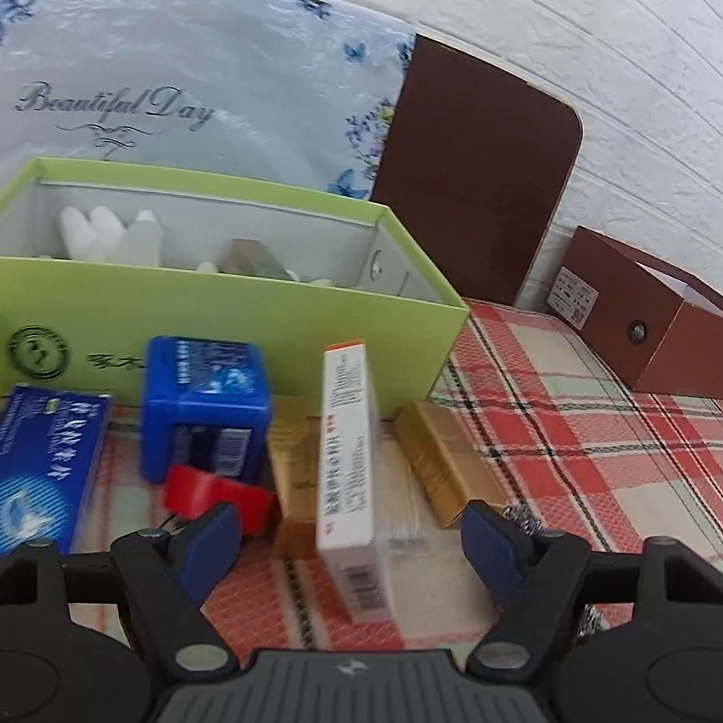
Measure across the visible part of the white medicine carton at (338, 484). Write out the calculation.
Actual size ≈ 2.0 cm
Endpoints: (317, 486), (374, 482)
Size in pixels = √((374 − 317)² + (486 − 482)²) = 57 px
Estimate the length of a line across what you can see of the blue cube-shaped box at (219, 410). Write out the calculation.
Actual size ≈ 5.7 cm
Endpoints: (140, 409), (271, 412)
Size in pixels = √((271 − 140)² + (412 − 409)²) = 131 px
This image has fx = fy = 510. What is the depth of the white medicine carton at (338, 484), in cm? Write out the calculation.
Depth = focal length × actual size / size in pixels = 510 × 2.0 / 57 = 17.9 cm
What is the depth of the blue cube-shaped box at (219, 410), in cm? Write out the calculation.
Depth = focal length × actual size / size in pixels = 510 × 5.7 / 131 = 22.2 cm
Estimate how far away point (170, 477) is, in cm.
19.7
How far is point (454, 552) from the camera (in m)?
0.254
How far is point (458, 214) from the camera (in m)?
0.485
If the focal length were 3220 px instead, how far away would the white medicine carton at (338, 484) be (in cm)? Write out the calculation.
Depth = focal length × actual size / size in pixels = 3220 × 2.0 / 57 = 113.0 cm
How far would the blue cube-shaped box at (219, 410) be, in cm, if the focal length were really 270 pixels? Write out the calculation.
Depth = focal length × actual size / size in pixels = 270 × 5.7 / 131 = 11.7 cm
